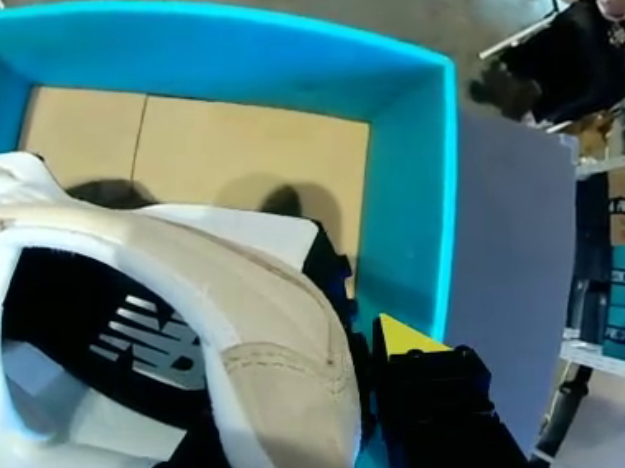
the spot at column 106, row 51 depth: 19.3 centimeters
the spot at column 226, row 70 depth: 22.4 centimeters
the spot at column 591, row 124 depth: 109.6 centimeters
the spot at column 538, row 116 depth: 101.8 centimeters
